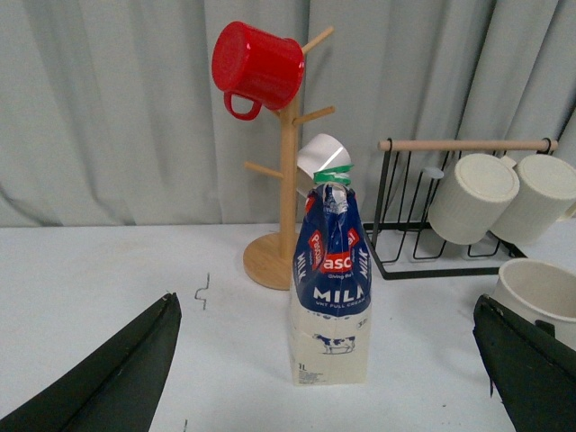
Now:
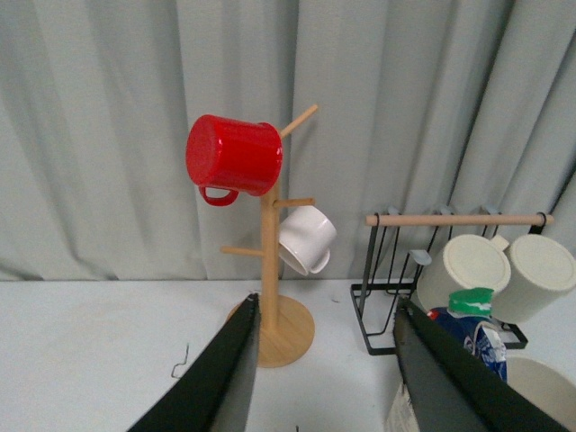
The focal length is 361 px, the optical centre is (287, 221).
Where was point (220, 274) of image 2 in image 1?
[235, 216]
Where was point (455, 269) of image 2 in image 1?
[467, 182]
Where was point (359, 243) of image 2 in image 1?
[370, 181]
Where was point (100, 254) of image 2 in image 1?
[119, 195]
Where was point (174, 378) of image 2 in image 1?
[197, 299]
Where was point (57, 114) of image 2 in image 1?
[81, 45]
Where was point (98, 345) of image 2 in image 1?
[121, 276]
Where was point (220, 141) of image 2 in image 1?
[247, 46]
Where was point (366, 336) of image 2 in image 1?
[381, 263]
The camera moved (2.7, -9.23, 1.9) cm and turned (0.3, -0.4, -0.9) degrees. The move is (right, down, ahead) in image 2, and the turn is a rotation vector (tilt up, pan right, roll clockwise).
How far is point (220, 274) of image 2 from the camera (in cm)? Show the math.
Same point in image 1: (235, 216)
Lens distortion: small
Without the rotation = (235, 216) rotated by (-0.3, 0.4, 0.9) degrees = (238, 217)
Parallax in y = 217 − 274 = -57 px
Pixels from centre = 217 − 221 = -4 px
Depth = (focal length × move down − pixels from centre × move ahead) / parallax = (361 × (-9.23) − (-4) × 1.9) / (-57) = (-3332.03 − (-7.6)) / (-57) = -3324.43 / (-57) = 58.3 cm
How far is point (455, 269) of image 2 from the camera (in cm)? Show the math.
Same point in image 1: (467, 182)
Lens distortion: small
Without the rotation = (467, 182) rotated by (-0.3, 0.4, 0.9) degrees = (471, 187)
Parallax in y = 187 − 269 = -82 px
Pixels from centre = 187 − 221 = -34 px
Depth = (focal length × move down − pixels from centre × move ahead) / parallax = (361 × (-9.23) − (-34) × 1.9) / (-82) = (-3332.03 − (-64.6)) / (-82) = -3267.43 / (-82) = 39.8 cm
